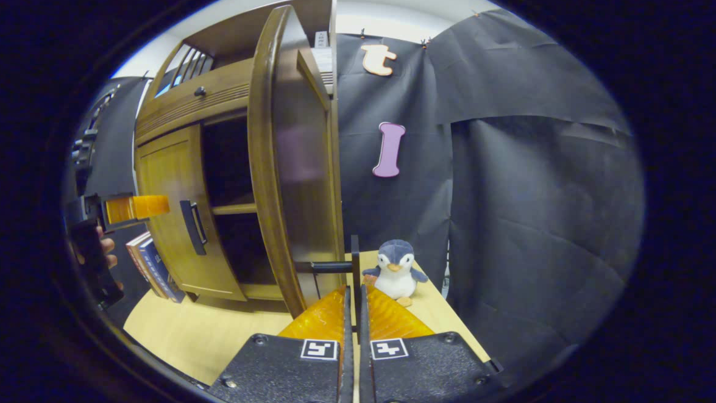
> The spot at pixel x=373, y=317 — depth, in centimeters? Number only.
8.9
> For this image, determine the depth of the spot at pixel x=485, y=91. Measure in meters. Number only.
0.547
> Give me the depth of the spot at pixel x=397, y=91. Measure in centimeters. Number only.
96.9
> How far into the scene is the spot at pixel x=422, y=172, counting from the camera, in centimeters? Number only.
104.6
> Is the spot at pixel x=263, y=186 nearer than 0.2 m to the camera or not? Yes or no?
yes
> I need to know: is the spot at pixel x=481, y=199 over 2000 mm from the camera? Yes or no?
no
